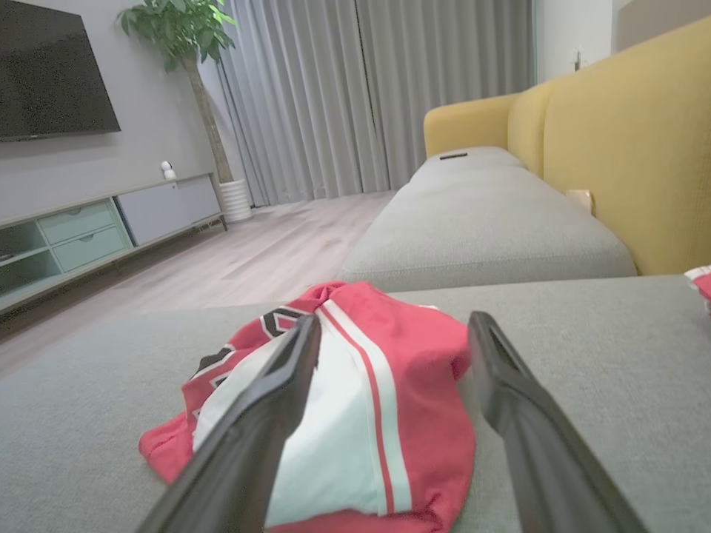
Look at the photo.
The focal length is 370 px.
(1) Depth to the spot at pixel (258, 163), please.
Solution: Roughly 167.1 inches from the viewpoint.
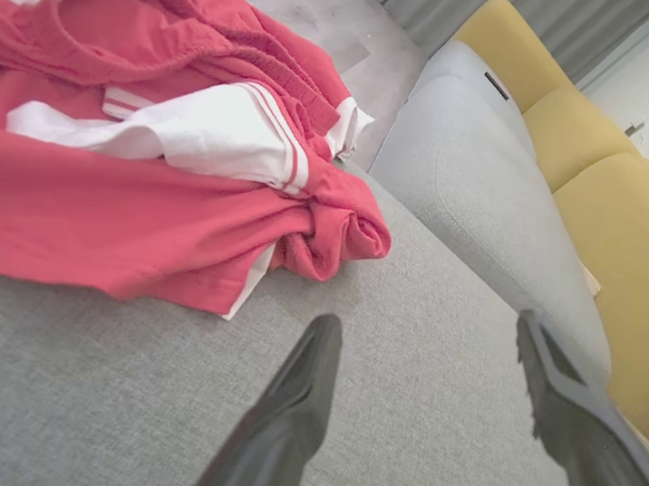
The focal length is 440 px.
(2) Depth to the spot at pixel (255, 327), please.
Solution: Roughly 9.2 inches from the viewpoint.
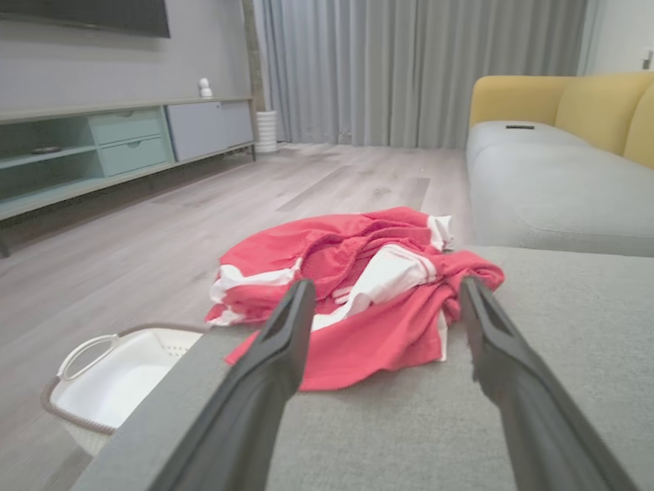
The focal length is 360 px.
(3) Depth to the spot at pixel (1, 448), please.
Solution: Roughly 28.6 inches from the viewpoint.
